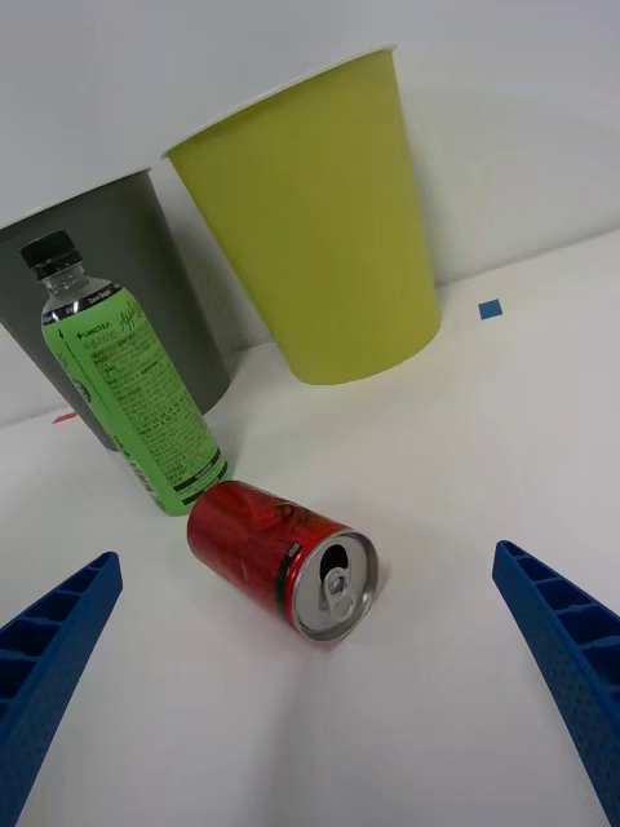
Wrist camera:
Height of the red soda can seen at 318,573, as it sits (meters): 0.05
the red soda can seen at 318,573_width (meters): 0.05
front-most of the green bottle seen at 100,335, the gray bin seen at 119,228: green bottle
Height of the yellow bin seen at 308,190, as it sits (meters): 0.22
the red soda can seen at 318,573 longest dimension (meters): 0.11
